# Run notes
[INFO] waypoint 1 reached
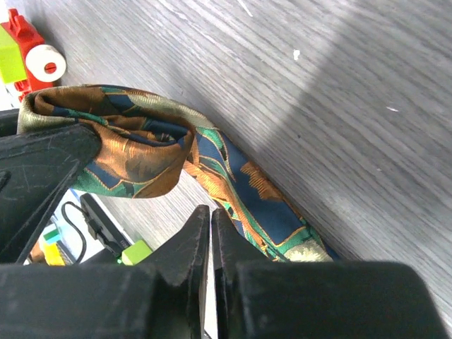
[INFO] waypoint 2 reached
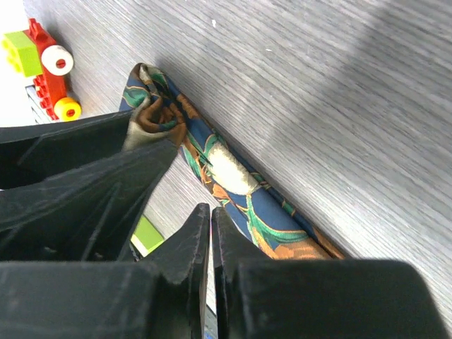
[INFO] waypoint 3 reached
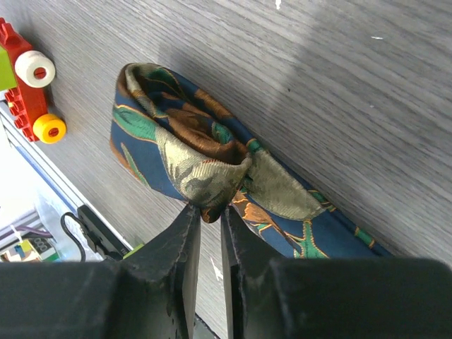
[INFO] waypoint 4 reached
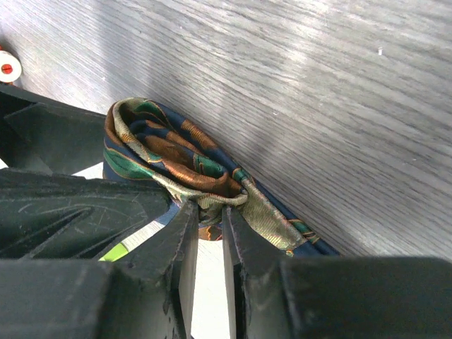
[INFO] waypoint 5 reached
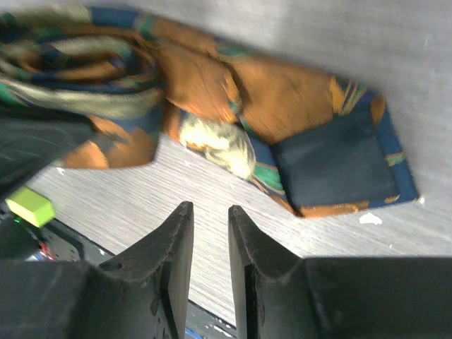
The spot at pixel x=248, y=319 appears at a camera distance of 6.6 centimeters.
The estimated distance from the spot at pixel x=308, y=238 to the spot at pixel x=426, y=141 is 8.9 centimeters.
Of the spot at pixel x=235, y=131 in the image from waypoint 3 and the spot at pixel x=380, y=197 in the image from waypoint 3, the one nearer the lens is the spot at pixel x=380, y=197 in the image from waypoint 3.
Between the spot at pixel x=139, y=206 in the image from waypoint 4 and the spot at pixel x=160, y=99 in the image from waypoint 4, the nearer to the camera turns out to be the spot at pixel x=139, y=206 in the image from waypoint 4.
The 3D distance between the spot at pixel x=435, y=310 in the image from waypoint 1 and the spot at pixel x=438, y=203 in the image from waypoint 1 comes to 8.1 centimeters.
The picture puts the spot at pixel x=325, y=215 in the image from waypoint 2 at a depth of 16.3 centimeters.
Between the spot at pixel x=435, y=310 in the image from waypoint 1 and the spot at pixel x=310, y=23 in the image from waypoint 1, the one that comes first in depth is the spot at pixel x=435, y=310 in the image from waypoint 1.
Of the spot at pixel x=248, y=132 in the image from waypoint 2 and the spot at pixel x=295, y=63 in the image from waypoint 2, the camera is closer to the spot at pixel x=295, y=63 in the image from waypoint 2.
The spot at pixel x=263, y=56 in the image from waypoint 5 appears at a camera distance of 14.5 centimeters.
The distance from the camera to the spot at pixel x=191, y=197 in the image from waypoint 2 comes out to 26.0 centimeters.
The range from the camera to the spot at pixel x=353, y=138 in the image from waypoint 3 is 11.6 centimeters.
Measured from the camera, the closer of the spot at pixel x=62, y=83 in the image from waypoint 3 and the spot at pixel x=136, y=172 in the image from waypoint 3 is the spot at pixel x=136, y=172 in the image from waypoint 3.
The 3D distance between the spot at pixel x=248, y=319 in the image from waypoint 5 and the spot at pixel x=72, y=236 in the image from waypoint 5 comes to 36.8 centimeters.
